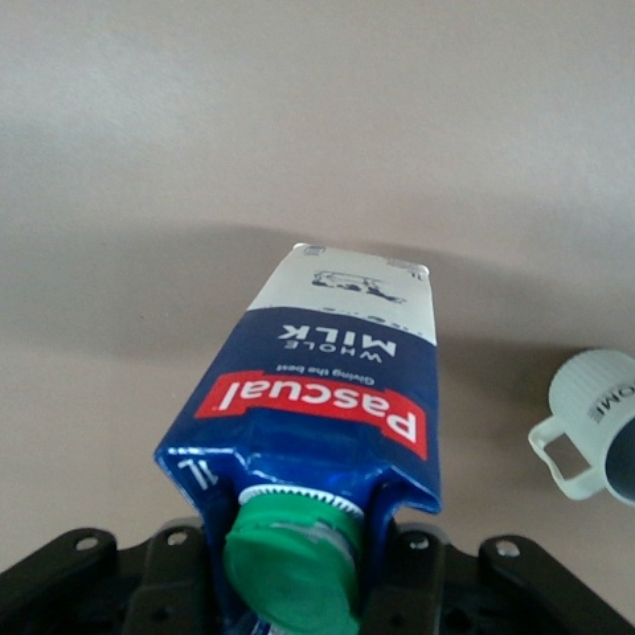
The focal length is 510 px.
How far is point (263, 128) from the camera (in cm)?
34.9
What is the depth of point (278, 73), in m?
0.34
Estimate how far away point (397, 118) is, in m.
0.35
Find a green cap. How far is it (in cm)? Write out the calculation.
Pixel: (291, 552)
Opposite edges: (223, 562), (353, 566)
Apparent size = sqrt((353 - 223)^2 + (566 - 562)^2) = 130 px
Real size ≈ 2.9 cm
Distance = focal length * real size / apparent size = 510 * 2.9 / 130 = 11.4 cm
